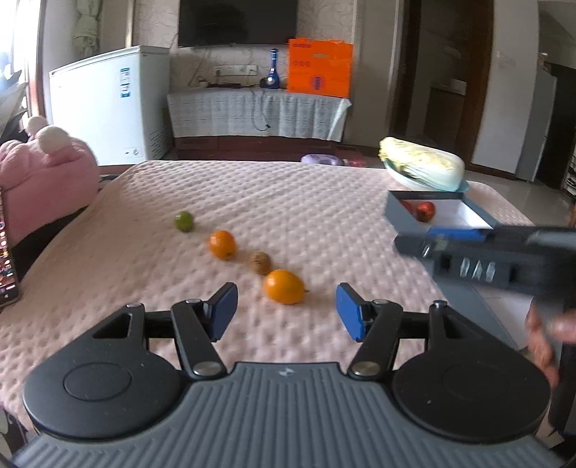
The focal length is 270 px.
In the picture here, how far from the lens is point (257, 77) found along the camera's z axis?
187.4cm

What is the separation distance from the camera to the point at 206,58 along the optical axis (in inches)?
69.50

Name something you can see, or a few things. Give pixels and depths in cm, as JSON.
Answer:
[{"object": "pink cover", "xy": [306, 201], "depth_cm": 43.4}]

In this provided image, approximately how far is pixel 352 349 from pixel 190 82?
2.245 m

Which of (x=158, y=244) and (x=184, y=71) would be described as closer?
(x=158, y=244)

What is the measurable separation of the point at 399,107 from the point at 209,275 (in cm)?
351.0

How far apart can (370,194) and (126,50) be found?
165.8 centimetres

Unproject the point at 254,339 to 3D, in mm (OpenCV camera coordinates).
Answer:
(-29, 98, 216)

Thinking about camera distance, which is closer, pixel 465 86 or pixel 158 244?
pixel 158 244

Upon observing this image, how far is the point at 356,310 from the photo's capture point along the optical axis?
0.111 m

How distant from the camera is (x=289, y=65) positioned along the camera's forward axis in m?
1.496

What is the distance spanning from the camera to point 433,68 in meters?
2.704

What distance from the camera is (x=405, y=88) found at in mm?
2896

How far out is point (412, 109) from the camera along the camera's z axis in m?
3.057

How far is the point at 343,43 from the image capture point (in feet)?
4.426

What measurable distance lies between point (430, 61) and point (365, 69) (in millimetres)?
1748

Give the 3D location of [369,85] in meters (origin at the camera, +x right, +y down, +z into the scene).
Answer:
(0.652, -1.122, 1.883)

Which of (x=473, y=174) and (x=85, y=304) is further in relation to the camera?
(x=473, y=174)
